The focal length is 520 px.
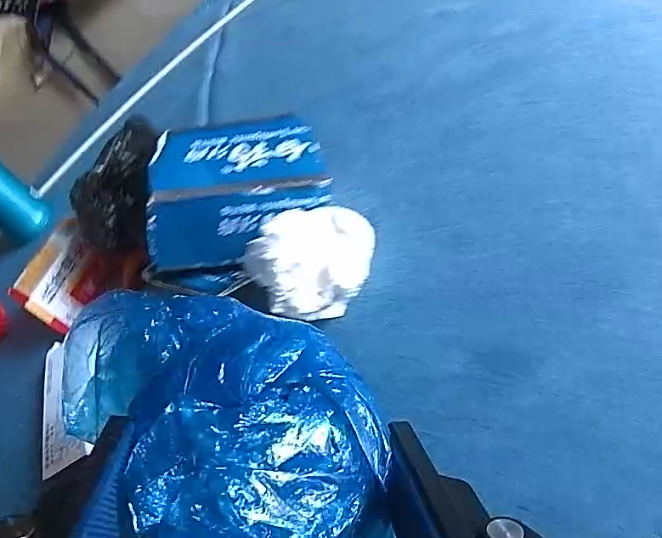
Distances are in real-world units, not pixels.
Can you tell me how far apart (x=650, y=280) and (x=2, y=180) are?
0.607 m

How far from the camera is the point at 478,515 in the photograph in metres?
0.083

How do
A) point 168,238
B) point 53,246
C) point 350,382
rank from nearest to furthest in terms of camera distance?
point 350,382, point 168,238, point 53,246

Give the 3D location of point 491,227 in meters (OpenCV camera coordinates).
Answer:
(0.072, -0.019, 0.226)

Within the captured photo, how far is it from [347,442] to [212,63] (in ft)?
1.778

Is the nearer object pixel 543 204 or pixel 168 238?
pixel 543 204

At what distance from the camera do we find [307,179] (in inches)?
9.94

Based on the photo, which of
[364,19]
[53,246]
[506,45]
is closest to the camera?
[506,45]

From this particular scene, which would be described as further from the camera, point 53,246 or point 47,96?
point 47,96

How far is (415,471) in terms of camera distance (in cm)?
9.6

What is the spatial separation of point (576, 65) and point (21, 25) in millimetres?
1000

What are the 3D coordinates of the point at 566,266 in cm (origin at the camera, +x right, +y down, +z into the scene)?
(9.5, -0.2, 19.5)

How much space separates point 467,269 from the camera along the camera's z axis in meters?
0.219

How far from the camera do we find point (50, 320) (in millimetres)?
343

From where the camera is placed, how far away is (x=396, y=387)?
203 millimetres

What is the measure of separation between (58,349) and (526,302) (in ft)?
0.967

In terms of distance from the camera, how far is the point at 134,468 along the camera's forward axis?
0.096 meters

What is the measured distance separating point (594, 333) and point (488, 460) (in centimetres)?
6.0

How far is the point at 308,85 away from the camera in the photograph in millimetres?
392

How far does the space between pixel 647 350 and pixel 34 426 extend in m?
0.362

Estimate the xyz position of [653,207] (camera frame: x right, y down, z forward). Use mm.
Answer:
(135, -26, 187)

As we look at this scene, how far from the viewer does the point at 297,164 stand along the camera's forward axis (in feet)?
0.841

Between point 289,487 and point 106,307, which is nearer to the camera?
point 289,487
